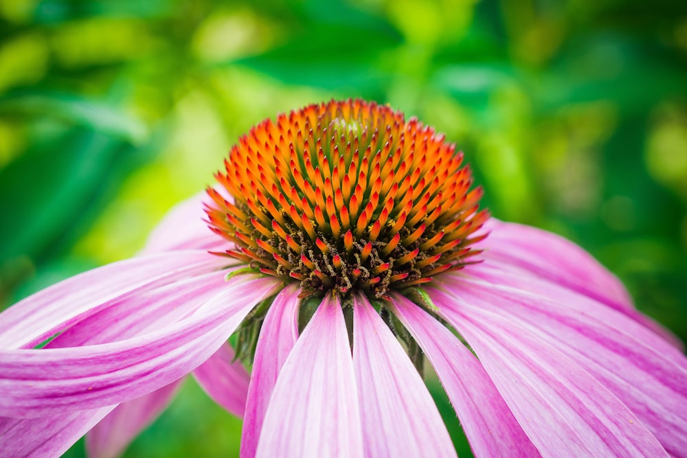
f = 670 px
What's the depth to the spiky disc floret at (x=346, y=199)? A rough figure will do. Tell me briefly.
From the viewpoint of this photo, the spiky disc floret at (x=346, y=199) is 8cm away.

Range to the spot at pixel (x=312, y=198)? A rough figure will do. Tell me briefly.
In camera coordinates, the spot at pixel (x=312, y=198) has a depth of 8cm.

what depth is the spot at pixel (x=70, y=338) at
A rough figure will do. Tell me briefly.
The spot at pixel (x=70, y=338) sits 7cm from the camera.

In this picture, how far from the camera is the spot at pixel (x=148, y=314)? A rough figure will do. Tell me briefly.
Seen from the camera, the spot at pixel (x=148, y=314) lies at a depth of 7cm.

How far does the camera sit from the spot at pixel (x=350, y=293)? A rough figure will do. Tell me briefly.
The spot at pixel (x=350, y=293) lies at roughly 7cm from the camera.

